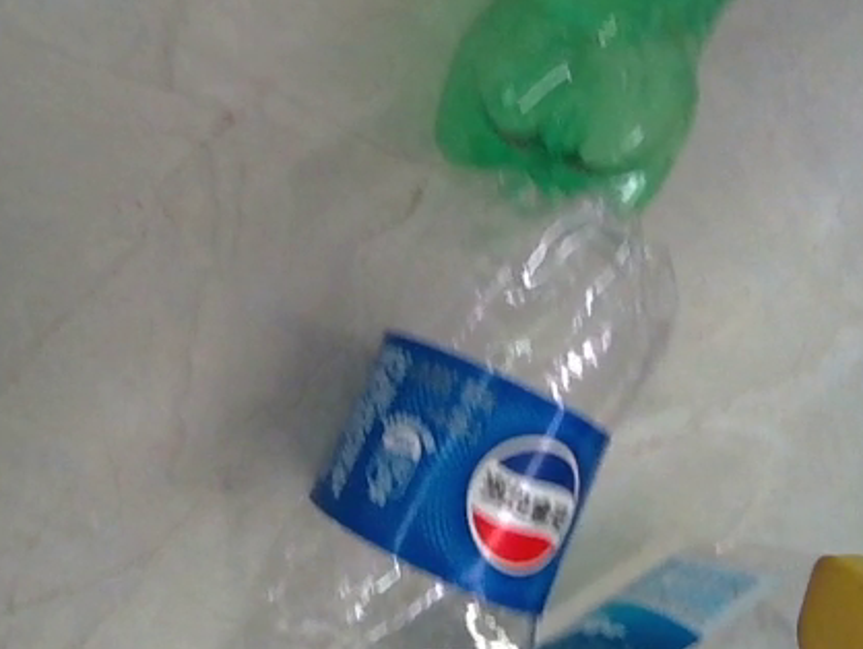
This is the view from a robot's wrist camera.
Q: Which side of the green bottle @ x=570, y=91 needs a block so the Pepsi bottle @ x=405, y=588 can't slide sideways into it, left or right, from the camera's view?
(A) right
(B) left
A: (B) left
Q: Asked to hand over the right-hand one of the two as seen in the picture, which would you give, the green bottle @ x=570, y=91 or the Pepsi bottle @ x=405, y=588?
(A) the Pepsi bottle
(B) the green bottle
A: (B) the green bottle
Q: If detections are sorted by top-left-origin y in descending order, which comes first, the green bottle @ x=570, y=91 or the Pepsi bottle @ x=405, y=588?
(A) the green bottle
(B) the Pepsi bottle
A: (B) the Pepsi bottle
